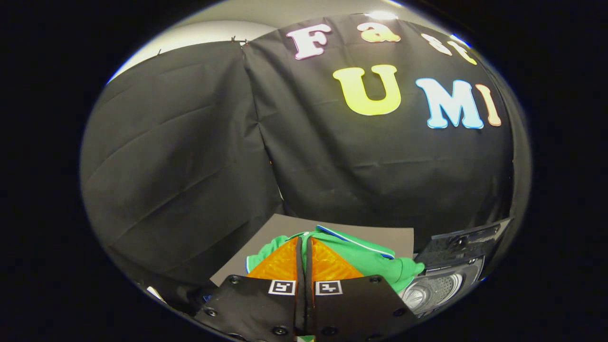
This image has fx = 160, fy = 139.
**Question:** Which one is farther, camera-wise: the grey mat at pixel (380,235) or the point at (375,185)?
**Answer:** the point at (375,185)

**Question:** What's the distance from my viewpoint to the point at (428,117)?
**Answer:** 525 millimetres

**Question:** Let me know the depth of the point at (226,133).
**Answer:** 659 millimetres

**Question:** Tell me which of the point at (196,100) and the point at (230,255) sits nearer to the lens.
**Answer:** the point at (196,100)

